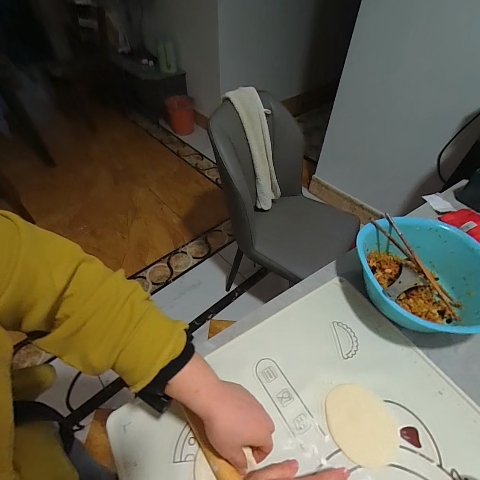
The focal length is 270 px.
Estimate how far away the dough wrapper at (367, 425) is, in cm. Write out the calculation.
Edges: (362, 386), (362, 467)
Actual size ≈ 12.1 cm
Size in the image = 467 - 386 = 81 px
Distance = focal length * actual size / size in the image = 270 * 12.1 / 81 = 40.3 cm
